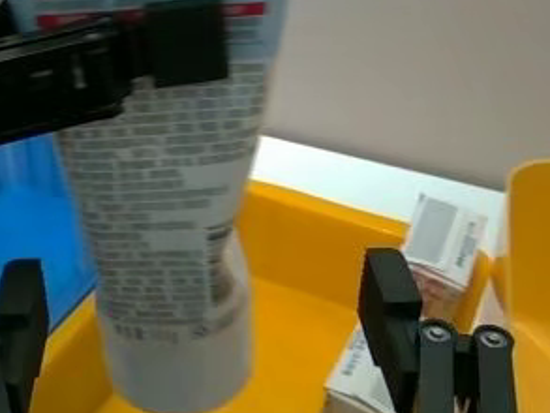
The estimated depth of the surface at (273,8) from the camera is 5.9 inches.
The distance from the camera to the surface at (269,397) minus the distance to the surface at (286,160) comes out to -8.3 inches.
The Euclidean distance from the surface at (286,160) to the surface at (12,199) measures 8.9 inches.
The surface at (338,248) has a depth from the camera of 17.4 inches.
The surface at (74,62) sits 5.4 inches from the camera.
